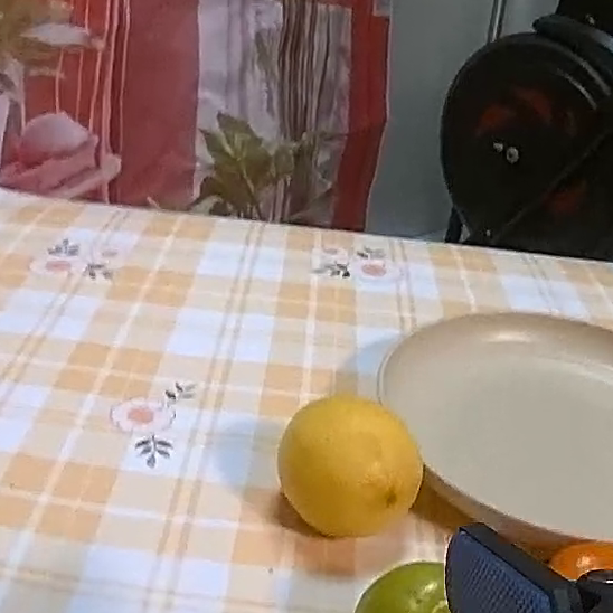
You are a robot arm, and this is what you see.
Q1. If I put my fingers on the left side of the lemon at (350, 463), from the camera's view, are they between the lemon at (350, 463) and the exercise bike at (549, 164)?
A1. No

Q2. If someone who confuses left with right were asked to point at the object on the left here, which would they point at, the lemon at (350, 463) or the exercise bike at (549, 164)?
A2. The exercise bike

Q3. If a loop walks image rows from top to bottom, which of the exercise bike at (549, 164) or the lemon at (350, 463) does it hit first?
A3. The exercise bike

